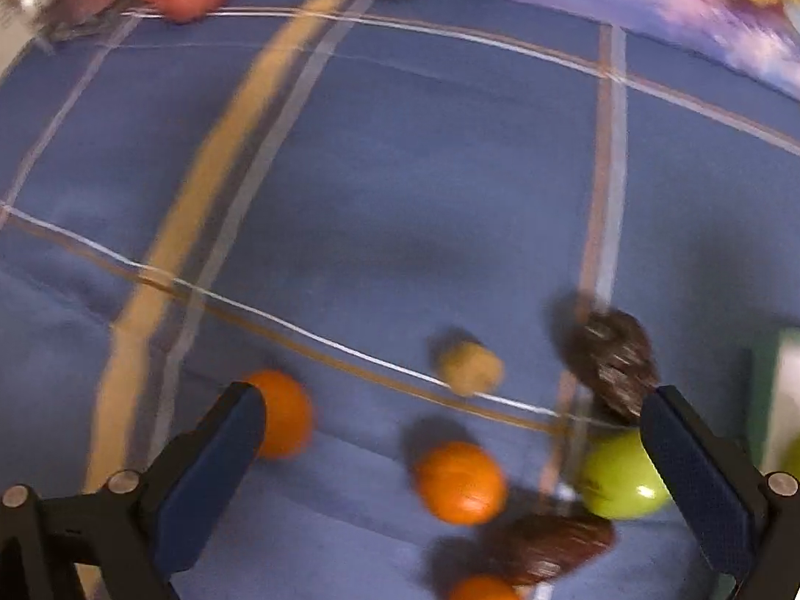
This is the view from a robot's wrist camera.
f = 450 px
For someone opposite the camera, to bring the green apple closer to the small tan fruit at (469, 367), should I say move it to your right or left?
=> Right
Does dragging the green apple leftward take it away from the middle of the image?
=> No
Which way should a virtual pan shift the view, left or right, so that the brown date-like fruit at (552, 548) drifts toward the centre?
=> Right
